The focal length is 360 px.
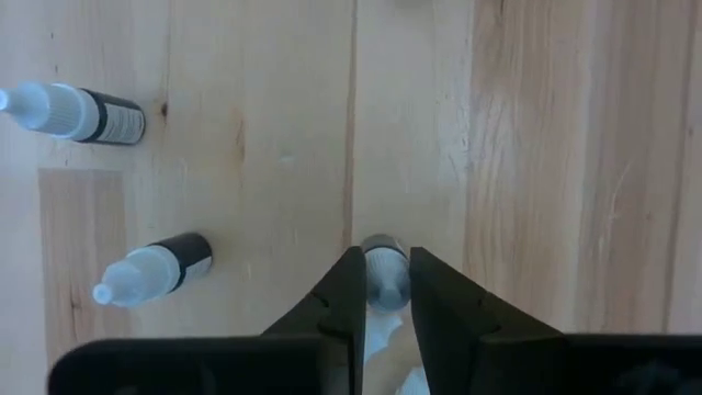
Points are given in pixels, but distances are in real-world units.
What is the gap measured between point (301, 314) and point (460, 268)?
89 millimetres

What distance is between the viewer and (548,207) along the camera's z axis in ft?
0.44

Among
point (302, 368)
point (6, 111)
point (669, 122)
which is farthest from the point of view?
point (669, 122)

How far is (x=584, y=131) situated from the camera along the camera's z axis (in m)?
0.13

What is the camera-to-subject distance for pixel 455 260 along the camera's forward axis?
138 mm

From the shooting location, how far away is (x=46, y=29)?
14.3 cm

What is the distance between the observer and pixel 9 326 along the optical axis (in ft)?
0.50

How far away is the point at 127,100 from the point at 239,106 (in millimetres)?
44

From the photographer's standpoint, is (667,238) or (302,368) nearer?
(302,368)

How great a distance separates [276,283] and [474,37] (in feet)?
0.40

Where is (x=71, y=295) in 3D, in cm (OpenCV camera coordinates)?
(-12.0, 4.1, 15.0)

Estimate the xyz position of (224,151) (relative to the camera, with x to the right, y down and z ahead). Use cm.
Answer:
(-5.1, -1.9, 14.1)

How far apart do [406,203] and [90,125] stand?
4.44 inches

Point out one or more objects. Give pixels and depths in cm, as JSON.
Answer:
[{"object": "grey-capped bottle", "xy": [383, 263], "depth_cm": 10.3}]

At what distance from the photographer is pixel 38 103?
0.10 metres

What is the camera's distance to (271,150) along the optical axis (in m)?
0.14

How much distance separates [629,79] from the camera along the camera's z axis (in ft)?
0.42

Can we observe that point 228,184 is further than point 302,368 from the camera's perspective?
Yes
